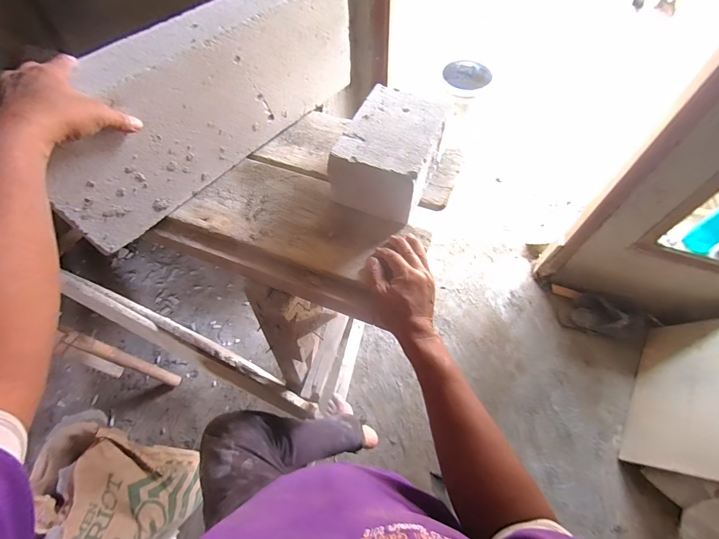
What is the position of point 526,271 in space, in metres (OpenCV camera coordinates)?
(0.804, 0.011, 1.622)

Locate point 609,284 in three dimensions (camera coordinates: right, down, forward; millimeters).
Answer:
(1043, 61, 1400)

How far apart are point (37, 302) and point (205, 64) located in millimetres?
367

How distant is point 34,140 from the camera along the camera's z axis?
310 mm

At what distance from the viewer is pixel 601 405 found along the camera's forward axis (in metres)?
1.295

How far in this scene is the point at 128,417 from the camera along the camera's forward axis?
135.2cm

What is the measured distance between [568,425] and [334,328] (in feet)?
3.408

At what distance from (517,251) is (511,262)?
0.073 meters

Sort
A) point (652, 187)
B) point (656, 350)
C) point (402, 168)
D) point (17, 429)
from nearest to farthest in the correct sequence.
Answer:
point (17, 429) < point (402, 168) < point (652, 187) < point (656, 350)

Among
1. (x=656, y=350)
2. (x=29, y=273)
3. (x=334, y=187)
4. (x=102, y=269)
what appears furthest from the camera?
(x=102, y=269)

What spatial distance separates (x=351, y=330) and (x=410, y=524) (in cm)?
103.1

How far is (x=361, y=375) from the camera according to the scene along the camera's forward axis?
1439 millimetres

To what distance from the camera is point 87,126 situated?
360mm

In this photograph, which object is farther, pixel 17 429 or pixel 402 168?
pixel 402 168

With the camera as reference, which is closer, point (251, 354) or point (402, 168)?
point (402, 168)

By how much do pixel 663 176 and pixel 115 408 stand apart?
6.916 ft

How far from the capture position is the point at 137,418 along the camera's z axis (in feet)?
4.424

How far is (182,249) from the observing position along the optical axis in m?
1.785

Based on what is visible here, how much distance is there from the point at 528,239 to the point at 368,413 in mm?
1151

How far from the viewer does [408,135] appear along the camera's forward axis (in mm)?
491

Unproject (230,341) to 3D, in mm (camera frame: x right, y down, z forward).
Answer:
(-579, 324, 1508)

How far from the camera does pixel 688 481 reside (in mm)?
1057
